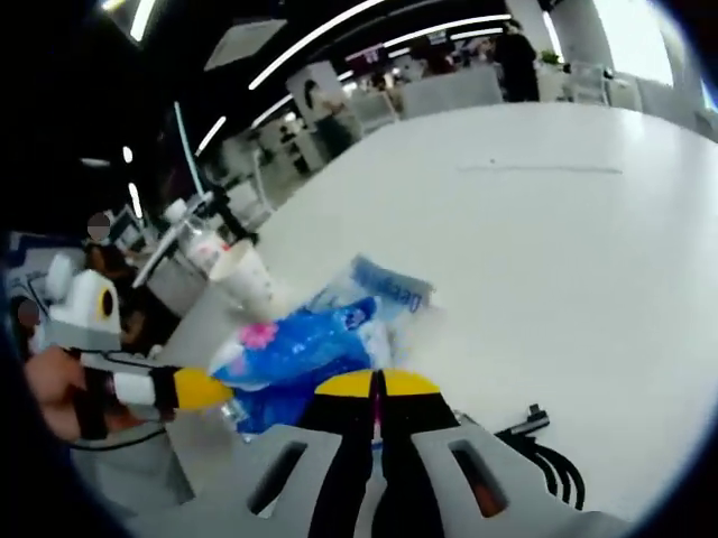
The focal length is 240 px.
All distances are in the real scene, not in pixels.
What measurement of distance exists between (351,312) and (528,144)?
1.415 ft

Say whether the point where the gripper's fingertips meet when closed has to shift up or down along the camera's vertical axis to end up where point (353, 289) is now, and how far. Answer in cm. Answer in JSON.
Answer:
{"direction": "up", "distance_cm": 3.1}

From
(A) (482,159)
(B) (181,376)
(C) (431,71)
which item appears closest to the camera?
(B) (181,376)

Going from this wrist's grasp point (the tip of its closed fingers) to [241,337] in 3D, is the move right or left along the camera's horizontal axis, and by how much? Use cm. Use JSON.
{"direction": "left", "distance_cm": 11.5}

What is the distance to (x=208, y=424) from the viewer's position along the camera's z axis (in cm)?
17.3

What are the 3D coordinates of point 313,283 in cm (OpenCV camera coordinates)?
(-6.7, 2.3, 28.1)

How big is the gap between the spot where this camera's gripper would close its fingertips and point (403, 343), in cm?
4.9

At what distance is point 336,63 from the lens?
8.710 ft

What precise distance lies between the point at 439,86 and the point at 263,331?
108.8 cm

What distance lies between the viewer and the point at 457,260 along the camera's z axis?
0.698 feet

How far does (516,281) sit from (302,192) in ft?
1.909

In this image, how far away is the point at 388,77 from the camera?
2.346 metres

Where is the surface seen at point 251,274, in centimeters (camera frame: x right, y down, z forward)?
(-12.7, 1.1, 23.6)

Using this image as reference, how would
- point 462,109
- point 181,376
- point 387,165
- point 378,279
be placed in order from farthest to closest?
point 462,109 > point 387,165 > point 378,279 > point 181,376

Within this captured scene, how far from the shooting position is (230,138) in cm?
343.5

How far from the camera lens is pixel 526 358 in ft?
0.402

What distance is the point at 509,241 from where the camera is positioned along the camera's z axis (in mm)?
199

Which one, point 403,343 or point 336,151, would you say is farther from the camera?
point 336,151

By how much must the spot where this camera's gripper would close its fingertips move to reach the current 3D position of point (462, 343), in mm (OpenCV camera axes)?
(55, 1, 26)

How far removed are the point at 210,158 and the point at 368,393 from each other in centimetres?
483.1

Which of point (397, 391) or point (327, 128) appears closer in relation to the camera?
point (397, 391)

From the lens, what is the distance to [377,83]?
93.86 inches

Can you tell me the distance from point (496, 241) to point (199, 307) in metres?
0.515

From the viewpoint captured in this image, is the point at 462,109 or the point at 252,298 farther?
the point at 462,109

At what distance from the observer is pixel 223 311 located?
0.331 meters

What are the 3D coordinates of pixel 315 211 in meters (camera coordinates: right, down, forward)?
(-0.106, -0.104, 0.455)

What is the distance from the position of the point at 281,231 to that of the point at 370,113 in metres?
2.598
